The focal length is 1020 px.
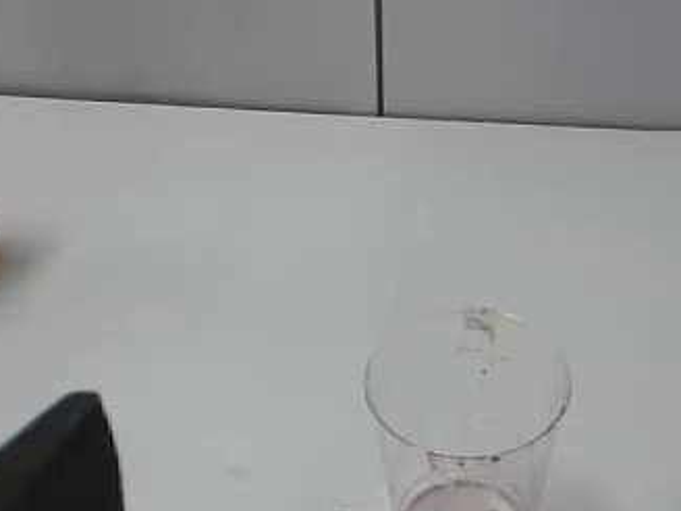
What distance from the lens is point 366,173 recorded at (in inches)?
23.19

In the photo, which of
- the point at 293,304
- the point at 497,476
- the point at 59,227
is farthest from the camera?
the point at 59,227

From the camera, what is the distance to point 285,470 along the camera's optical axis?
43.4 centimetres

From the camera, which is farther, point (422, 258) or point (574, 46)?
point (574, 46)

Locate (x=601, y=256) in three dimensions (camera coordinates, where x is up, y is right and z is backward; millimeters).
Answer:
(-1, 135, -519)

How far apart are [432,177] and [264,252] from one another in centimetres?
10.9

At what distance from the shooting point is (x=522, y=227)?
0.541 meters

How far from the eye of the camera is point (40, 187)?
603mm

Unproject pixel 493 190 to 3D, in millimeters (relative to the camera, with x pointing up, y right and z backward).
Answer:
(37, 86, -568)

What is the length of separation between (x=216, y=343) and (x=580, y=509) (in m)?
0.190

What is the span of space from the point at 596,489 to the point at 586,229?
167 mm

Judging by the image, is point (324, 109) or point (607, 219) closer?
point (607, 219)

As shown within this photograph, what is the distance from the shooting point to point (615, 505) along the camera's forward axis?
406 mm

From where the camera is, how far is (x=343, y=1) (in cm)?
60.3

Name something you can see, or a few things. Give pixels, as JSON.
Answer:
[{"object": "cup", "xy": [464, 445]}]

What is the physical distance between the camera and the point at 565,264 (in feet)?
1.693

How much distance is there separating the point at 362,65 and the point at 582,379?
262 mm

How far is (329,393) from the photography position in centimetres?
46.5
